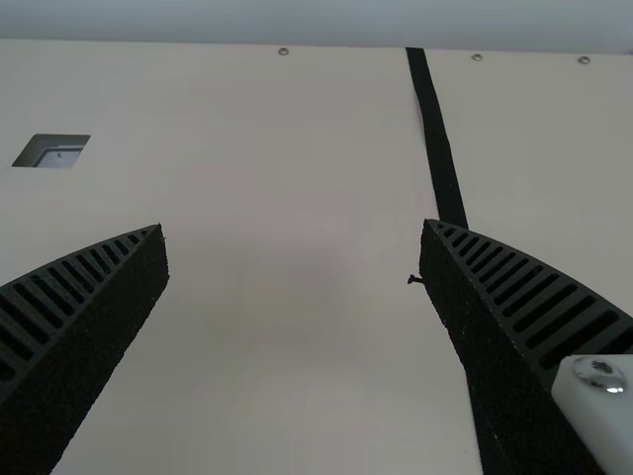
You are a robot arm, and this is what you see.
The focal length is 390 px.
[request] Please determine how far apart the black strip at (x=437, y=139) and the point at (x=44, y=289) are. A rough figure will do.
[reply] 0.39 m
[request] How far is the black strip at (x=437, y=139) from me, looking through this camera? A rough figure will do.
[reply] 0.41 m
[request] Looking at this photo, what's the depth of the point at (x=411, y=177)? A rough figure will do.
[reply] 0.38 m
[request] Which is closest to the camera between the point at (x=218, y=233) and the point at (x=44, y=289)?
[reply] The point at (x=44, y=289)
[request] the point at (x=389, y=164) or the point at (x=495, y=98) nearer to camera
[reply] The point at (x=389, y=164)
